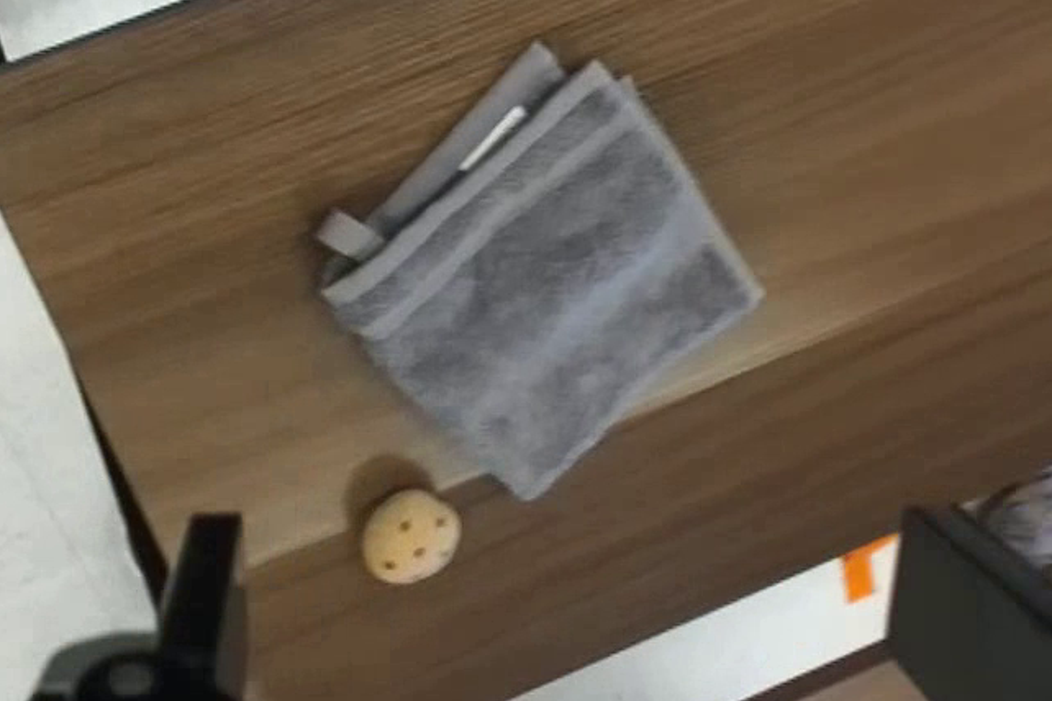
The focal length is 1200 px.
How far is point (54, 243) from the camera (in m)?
0.541
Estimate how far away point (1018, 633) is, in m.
0.132
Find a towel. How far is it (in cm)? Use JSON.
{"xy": [553, 282], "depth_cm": 60.5}
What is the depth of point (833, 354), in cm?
68.1
